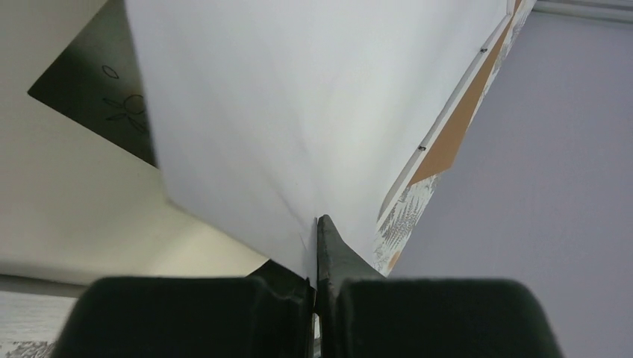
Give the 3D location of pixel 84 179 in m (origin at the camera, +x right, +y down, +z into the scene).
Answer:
(-0.086, -0.001, 0.117)

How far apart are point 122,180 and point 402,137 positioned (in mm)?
253

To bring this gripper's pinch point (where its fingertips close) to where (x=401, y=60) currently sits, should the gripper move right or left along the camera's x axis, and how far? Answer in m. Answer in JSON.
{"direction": "right", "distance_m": 0.065}

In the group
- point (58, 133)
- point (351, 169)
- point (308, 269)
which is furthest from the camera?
point (351, 169)

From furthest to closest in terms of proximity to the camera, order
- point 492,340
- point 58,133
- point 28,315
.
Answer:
point 28,315 > point 58,133 > point 492,340

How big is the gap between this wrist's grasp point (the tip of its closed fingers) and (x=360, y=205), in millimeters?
162

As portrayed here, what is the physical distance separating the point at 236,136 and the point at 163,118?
36 mm

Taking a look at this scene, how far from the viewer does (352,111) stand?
0.744 ft

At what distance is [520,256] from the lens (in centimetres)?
56.7

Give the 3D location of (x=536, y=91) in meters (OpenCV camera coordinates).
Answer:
(0.413, -0.174, 0.609)

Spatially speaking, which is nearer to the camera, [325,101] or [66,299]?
[66,299]

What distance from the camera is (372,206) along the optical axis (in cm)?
33.8

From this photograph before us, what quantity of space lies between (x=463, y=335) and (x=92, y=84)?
127 millimetres

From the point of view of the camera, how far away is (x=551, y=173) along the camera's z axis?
1.874 ft

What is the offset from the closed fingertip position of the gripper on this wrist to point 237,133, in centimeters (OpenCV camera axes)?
(-3.9, -4.2, 0.7)

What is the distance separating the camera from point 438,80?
1.071ft

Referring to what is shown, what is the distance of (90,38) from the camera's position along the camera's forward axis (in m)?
0.100

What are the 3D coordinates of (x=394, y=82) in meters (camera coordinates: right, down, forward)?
(0.060, -0.080, 0.257)

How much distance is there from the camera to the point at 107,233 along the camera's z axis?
13.2 centimetres

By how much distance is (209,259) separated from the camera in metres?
0.184

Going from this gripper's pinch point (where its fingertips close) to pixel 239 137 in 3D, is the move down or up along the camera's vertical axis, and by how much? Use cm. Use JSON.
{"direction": "up", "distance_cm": 4.0}

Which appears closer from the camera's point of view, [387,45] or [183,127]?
[183,127]

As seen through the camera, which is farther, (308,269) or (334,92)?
(334,92)

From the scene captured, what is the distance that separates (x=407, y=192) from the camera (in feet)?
1.527

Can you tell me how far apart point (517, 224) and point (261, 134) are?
574mm

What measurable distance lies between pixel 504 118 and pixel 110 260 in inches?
26.78

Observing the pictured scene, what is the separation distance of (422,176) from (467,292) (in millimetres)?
473
